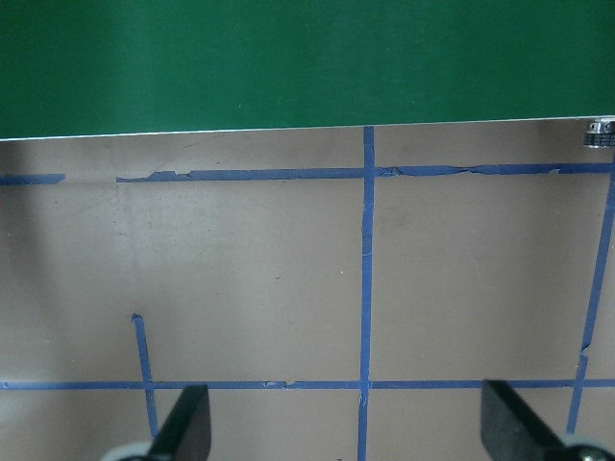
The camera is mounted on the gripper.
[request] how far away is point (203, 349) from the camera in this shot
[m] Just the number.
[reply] 0.490
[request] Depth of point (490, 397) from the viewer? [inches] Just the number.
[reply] 5.4
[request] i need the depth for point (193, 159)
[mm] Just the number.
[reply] 433
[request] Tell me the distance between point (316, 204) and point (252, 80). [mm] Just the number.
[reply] 143
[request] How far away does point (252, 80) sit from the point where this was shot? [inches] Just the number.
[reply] 13.5
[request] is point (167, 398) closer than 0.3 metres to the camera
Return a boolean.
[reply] False
